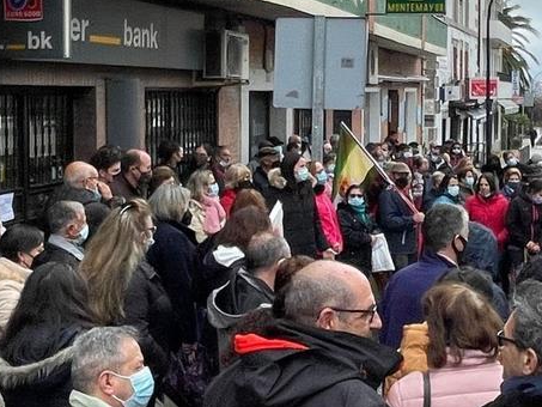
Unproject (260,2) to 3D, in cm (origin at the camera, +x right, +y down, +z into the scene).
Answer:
(-14, -258, 1432)

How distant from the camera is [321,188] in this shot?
33.4 ft

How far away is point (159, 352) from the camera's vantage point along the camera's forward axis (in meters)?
5.32

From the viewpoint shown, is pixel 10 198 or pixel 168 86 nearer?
pixel 10 198

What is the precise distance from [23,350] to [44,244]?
170 cm

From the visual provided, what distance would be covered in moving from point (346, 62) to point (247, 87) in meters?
9.59

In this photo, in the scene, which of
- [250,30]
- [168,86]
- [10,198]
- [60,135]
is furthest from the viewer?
[250,30]

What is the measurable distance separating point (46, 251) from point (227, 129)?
11.6 m

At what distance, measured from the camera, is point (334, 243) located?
32.8 ft

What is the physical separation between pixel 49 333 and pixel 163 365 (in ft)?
3.47

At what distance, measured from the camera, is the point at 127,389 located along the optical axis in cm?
347

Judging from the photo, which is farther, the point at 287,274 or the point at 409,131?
the point at 409,131

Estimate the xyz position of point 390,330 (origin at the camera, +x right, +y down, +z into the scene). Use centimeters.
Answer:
(60, 64, 557)

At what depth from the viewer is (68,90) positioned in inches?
481

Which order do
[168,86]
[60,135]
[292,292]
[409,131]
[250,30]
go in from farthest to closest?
[409,131] → [250,30] → [168,86] → [60,135] → [292,292]

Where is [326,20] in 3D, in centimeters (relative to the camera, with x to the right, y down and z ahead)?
(43, -141, 857)

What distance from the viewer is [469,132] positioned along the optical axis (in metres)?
52.9

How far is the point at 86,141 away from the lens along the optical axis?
1244 cm

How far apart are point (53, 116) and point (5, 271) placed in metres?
6.82

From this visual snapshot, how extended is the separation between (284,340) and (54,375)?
156cm

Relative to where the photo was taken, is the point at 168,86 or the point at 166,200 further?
the point at 168,86

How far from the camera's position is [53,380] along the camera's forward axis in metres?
4.27

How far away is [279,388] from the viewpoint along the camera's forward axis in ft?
9.44
